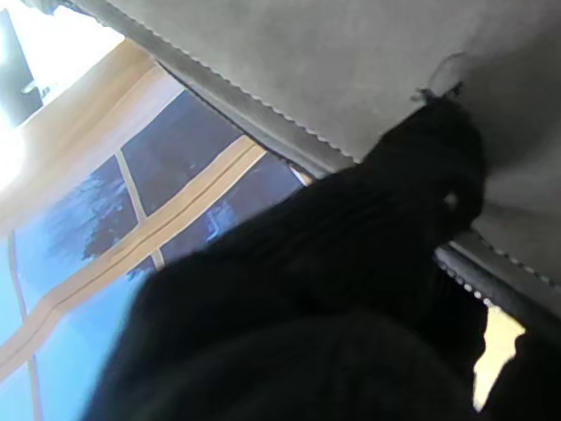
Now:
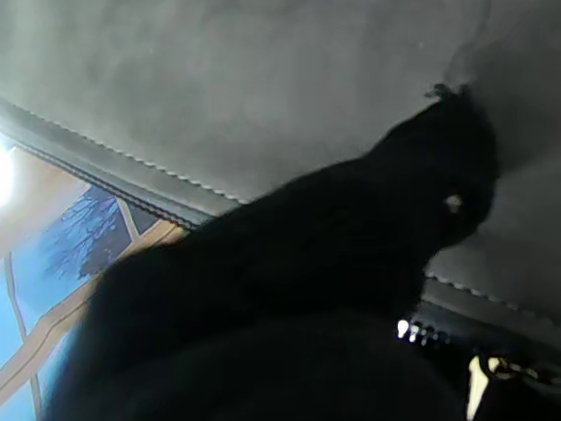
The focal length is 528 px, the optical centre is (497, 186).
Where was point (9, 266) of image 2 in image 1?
[12, 242]
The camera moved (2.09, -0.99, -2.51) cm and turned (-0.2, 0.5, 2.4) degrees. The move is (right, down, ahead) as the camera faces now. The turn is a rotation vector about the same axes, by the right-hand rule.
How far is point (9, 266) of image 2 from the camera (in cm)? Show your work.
Match in image 1: (12, 242)
Lens distortion: too large to triangulate
Depth by eye ≈ 84.5 cm
